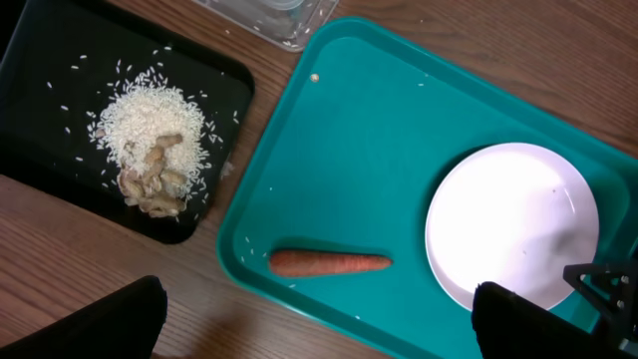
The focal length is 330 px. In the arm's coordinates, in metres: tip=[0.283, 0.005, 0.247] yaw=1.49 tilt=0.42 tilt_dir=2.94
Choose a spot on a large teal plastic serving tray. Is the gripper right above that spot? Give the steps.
Large teal plastic serving tray: pixel (373, 130)
Where the gripper would land: (306, 202)
Gap right in the picture ≈ 0.070 m
Gap up in the picture ≈ 0.078 m
Picture right, in the arm's axes = (cos(yaw), sin(yaw)) = (cos(1.49), sin(1.49)) = (0.081, 0.997)
Picture up, in the arm's axes = (-sin(yaw), cos(yaw)) = (-0.997, 0.081)
Move = gap right * picture right + gap up * picture up = 0.070 * (0.081, 0.997) + 0.078 * (-0.997, 0.081) = (-0.072, 0.076) m
Target = tip + move = (0.283, 0.005) + (-0.072, 0.076) = (0.211, 0.081) m
Length of the move = sqrt((-0.072)^2 + 0.076^2) = 0.105 m
Lined up (within 0.02 m)? 0.105 >= 0.02, so no
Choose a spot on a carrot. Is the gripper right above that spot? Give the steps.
Carrot: pixel (293, 263)
Where the gripper would land: (306, 202)
Gap right in the picture ≈ -0.013 m
Gap up in the picture ≈ -0.059 m
Picture right, in the arm's axes = (cos(yaw), sin(yaw)) = (cos(1.49), sin(1.49)) = (0.081, 0.997)
Picture up, in the arm's axes = (-sin(yaw), cos(yaw)) = (-0.997, 0.081)
Move = gap right * picture right + gap up * picture up = -0.013 * (0.081, 0.997) + (-0.059) * (-0.997, 0.081) = (0.058, -0.018) m
Target = tip + move = (0.283, 0.005) + (0.058, -0.018) = (0.341, -0.013) m
Length of the move = sqrt(0.058^2 + (-0.018)^2) = 0.061 m
Lined up (within 0.02 m)? 0.061 >= 0.02, so no
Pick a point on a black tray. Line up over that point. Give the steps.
Black tray: pixel (67, 29)
Where the gripper would land: (306, 202)
Gap right in the picture ≈ -0.246 m
Gap up in the picture ≈ 0.178 m
Picture right, in the arm's axes = (cos(yaw), sin(yaw)) = (cos(1.49), sin(1.49)) = (0.081, 0.997)
Picture up, in the arm's axes = (-sin(yaw), cos(yaw)) = (-0.997, 0.081)
Move = gap right * picture right + gap up * picture up = -0.246 * (0.081, 0.997) + 0.178 * (-0.997, 0.081) = (-0.197, -0.231) m
Target = tip + move = (0.283, 0.005) + (-0.197, -0.231) = (0.086, -0.226) m
Length of the move = sqrt((-0.197)^2 + (-0.231)^2) = 0.304 m
Lined up before moving (within 0.02 m)? 0.304 >= 0.02, so no
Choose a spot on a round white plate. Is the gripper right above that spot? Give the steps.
Round white plate: pixel (512, 222)
Where the gripper would land: (306, 202)
Gap right in the picture ≈ 0.226 m
Gap up in the picture ≈ -0.021 m
Picture right, in the arm's axes = (cos(yaw), sin(yaw)) = (cos(1.49), sin(1.49)) = (0.081, 0.997)
Picture up, in the arm's axes = (-sin(yaw), cos(yaw)) = (-0.997, 0.081)
Move = gap right * picture right + gap up * picture up = 0.226 * (0.081, 0.997) + (-0.021) * (-0.997, 0.081) = (0.039, 0.224) m
Target = tip + move = (0.283, 0.005) + (0.039, 0.224) = (0.322, 0.229) m
Length of the move = sqrt(0.039^2 + 0.224^2) = 0.227 m
Lined up (within 0.02 m)? 0.227 >= 0.02, so no
